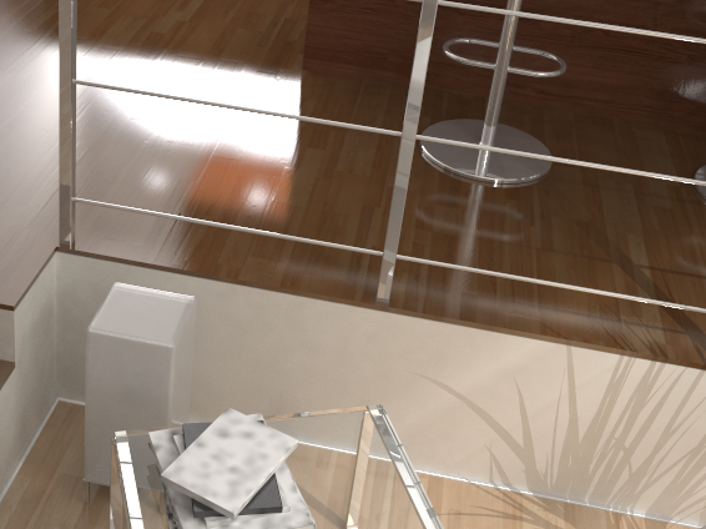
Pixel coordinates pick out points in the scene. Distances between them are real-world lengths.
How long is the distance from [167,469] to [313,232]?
3.09 feet

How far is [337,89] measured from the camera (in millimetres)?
3493

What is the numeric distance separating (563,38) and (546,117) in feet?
0.84

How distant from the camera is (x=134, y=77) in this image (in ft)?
11.1

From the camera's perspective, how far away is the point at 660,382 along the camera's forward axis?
8.25 feet

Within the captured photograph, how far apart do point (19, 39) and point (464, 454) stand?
79.0 inches

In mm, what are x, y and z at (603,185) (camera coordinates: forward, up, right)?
(3144, 228, 706)

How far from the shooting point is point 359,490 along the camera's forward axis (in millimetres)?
2086

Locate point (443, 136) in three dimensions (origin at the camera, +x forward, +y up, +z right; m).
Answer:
(3.24, 0.38, 0.27)

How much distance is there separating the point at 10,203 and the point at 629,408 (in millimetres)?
1544

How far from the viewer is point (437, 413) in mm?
2644

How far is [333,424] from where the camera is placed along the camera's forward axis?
2.23m

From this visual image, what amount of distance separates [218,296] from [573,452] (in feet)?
2.95

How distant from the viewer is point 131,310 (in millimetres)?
2322

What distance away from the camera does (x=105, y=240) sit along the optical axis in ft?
8.47

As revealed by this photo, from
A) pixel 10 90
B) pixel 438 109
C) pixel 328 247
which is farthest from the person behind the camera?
pixel 438 109

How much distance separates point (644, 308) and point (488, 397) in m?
0.42

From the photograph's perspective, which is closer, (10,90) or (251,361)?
(251,361)

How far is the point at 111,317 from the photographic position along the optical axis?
7.52 feet

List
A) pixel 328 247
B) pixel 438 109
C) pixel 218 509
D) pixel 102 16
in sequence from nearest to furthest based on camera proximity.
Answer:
pixel 218 509 → pixel 328 247 → pixel 438 109 → pixel 102 16

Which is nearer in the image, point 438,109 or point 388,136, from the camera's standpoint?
point 388,136

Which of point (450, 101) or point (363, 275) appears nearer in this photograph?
point (363, 275)

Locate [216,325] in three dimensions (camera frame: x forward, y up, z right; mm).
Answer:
(2593, -141, -323)
